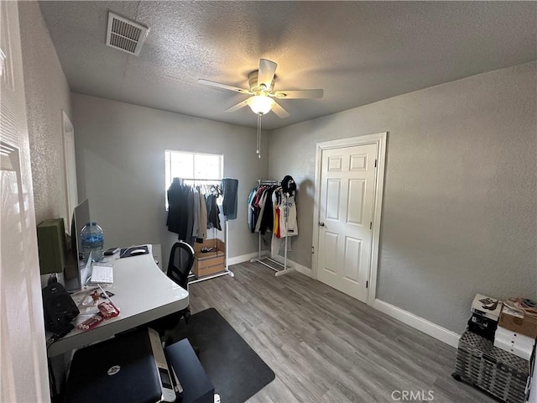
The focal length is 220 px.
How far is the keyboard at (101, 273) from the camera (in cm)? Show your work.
Edge pixels: (90, 276), (113, 275)
Real size ≈ 17.2 cm
Size in pixels = √((113 - 90)² + (276 - 275)²) = 23 px
Distance from the camera = focal length × real size / size in pixels = 220 × 17.2 / 23 = 164.5 cm
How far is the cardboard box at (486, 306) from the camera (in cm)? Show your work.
Edge pixels: (472, 301), (500, 311)
Real size ≈ 24.1 cm
Size in pixels = √((500 - 472)² + (311 - 301)²) = 30 px
Distance from the camera = focal length × real size / size in pixels = 220 × 24.1 / 30 = 176.7 cm
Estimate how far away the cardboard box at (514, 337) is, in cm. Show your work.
Edge pixels: (495, 332), (532, 345)
Real size ≈ 27.5 cm
Size in pixels = √((532 - 495)² + (345 - 332)²) = 39 px
Distance from the camera = focal length × real size / size in pixels = 220 × 27.5 / 39 = 155.1 cm
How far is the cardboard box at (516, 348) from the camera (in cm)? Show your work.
Edge pixels: (495, 338), (532, 351)
Real size ≈ 27.2 cm
Size in pixels = √((532 - 495)² + (351 - 338)²) = 39 px
Distance from the camera = focal length × real size / size in pixels = 220 × 27.2 / 39 = 153.4 cm
